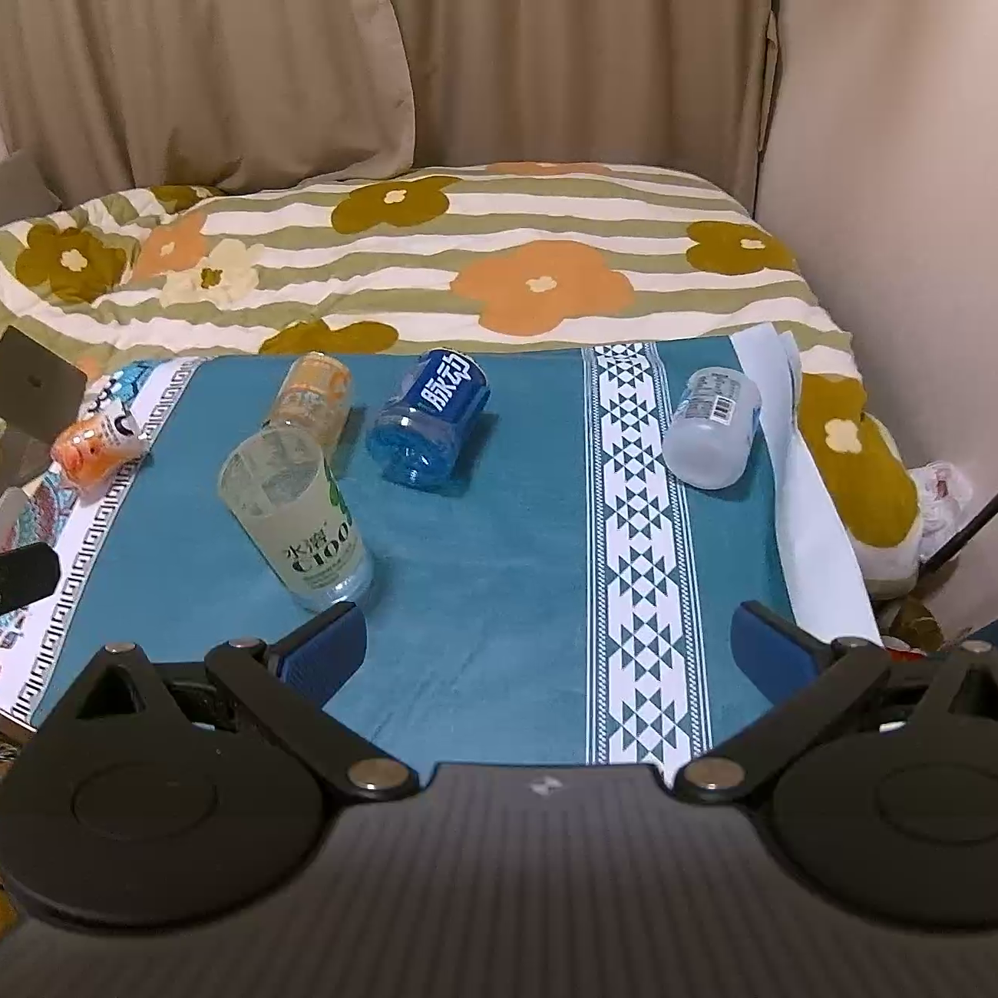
- How wide does the white cup seen at <713, 438> measure in centimeters?
= 5.9
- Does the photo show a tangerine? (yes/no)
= No.
- Where in the image do you see the blue cup, and how far from the camera (in centimeters)?
= <429, 419>, 37.0 cm
- depth of the small orange cup seen at <95, 446>
In centimeters, please.
= 37.6
- Is there an orange-labelled cup in this image? (yes/no)
= Yes.
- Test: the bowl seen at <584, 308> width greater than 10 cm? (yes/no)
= Bowl not visible.
